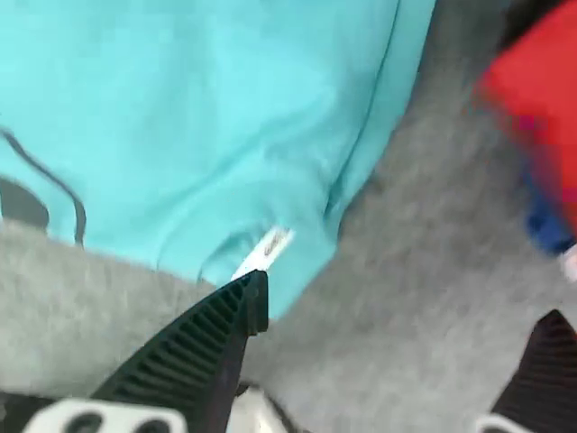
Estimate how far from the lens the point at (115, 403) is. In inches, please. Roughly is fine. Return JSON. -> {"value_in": 3}
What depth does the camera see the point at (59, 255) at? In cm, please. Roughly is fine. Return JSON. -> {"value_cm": 22}
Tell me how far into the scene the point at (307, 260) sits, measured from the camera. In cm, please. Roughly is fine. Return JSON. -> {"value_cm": 21}
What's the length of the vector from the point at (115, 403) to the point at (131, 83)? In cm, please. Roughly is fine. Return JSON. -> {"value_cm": 14}
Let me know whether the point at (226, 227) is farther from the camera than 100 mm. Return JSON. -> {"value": true}
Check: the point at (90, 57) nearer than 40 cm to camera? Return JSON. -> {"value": true}
